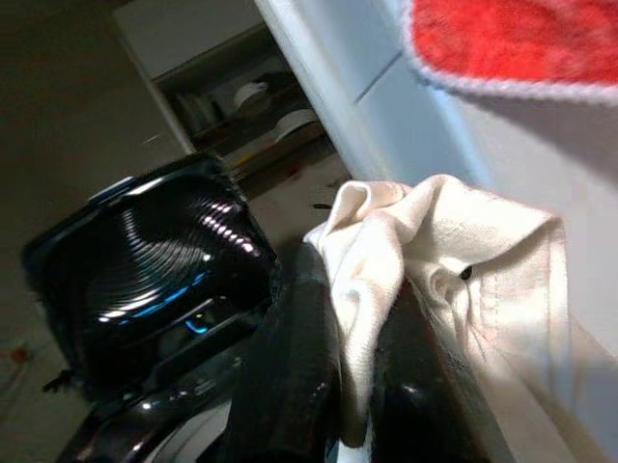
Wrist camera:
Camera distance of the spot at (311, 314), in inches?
2.6 inches
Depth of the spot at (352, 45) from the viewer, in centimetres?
35.9 centimetres
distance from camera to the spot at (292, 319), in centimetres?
6.4 centimetres
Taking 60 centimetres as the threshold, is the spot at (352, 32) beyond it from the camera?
No
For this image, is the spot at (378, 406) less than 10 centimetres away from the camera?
Yes
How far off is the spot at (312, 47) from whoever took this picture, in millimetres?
405 millimetres
